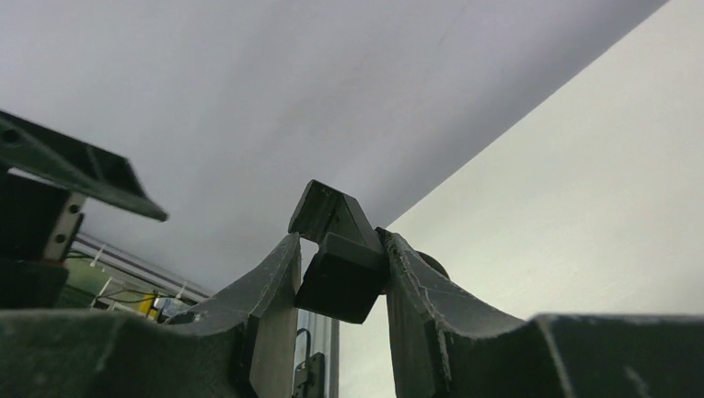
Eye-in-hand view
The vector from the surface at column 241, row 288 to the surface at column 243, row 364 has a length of 30 millimetres.
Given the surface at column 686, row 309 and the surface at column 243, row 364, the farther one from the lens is the surface at column 686, row 309.
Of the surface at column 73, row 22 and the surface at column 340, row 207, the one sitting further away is the surface at column 73, row 22.
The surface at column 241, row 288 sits 92 millimetres from the camera.
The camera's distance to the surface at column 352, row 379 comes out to 543 millimetres.
